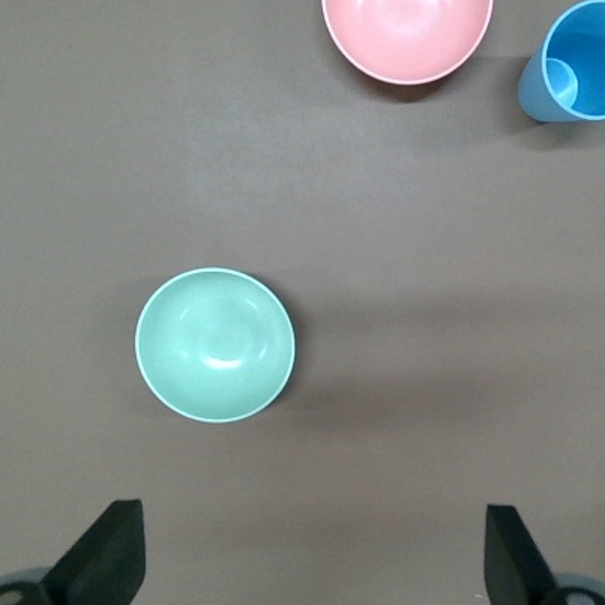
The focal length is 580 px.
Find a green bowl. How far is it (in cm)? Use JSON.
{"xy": [215, 334], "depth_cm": 53.8}
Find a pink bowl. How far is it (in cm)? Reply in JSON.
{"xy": [406, 6], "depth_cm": 49.0}
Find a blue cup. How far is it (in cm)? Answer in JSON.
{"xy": [589, 71], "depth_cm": 49.0}
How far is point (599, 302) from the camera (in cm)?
54.9
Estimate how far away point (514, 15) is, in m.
0.506
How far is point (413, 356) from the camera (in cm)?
55.4
